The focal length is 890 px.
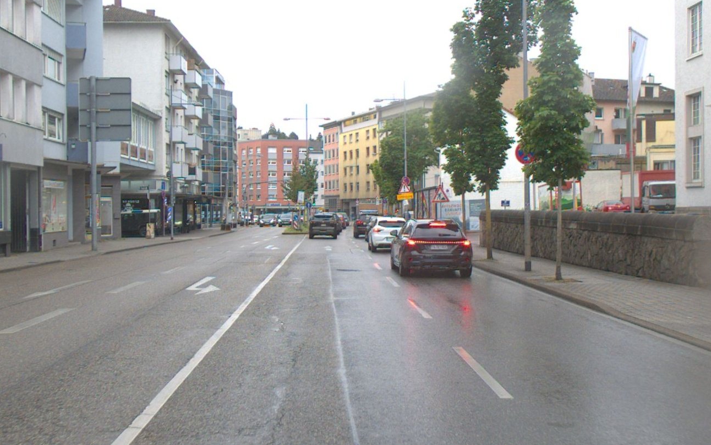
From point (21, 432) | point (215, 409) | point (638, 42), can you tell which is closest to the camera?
point (21, 432)

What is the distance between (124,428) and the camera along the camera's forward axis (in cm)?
646

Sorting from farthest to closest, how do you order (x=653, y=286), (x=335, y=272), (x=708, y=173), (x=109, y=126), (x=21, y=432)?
(x=109, y=126) → (x=708, y=173) → (x=335, y=272) → (x=653, y=286) → (x=21, y=432)

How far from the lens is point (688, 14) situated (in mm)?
40347

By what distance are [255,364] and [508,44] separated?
67.1 ft

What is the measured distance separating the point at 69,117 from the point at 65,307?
34.0 meters

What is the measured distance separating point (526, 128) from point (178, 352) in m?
12.5

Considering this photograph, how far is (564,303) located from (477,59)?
12675 mm

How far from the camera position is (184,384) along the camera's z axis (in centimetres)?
821

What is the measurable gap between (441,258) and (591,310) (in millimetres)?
7085

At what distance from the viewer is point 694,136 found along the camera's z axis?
131 feet

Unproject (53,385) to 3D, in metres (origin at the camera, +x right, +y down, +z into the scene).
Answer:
(-2.74, 1.41, 7.99)

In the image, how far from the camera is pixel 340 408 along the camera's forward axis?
24.3ft

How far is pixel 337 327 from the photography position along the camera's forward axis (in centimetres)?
1266

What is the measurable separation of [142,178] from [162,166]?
1.80 metres

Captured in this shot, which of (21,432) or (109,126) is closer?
(21,432)

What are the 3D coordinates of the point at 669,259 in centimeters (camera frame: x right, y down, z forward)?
(642, 71, 1836)

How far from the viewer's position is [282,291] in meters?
18.5

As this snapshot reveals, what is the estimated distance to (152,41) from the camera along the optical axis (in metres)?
69.6

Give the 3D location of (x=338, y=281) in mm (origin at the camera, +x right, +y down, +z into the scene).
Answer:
(-418, 1352, 21322)

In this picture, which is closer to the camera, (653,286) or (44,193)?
(653,286)

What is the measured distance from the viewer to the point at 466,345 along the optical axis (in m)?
11.2

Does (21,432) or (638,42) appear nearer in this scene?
(21,432)
